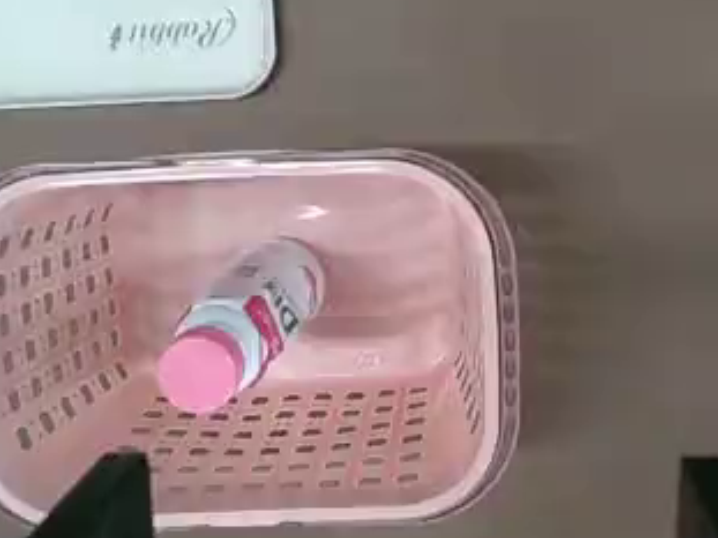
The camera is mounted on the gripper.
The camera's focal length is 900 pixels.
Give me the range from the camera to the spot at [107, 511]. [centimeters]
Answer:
13.5
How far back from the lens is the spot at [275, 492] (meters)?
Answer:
0.523
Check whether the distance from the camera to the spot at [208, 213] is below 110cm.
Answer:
Yes.
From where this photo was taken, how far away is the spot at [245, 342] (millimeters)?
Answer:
470
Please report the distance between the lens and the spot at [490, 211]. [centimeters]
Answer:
45.0
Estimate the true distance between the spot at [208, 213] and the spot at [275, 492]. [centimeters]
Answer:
21.0
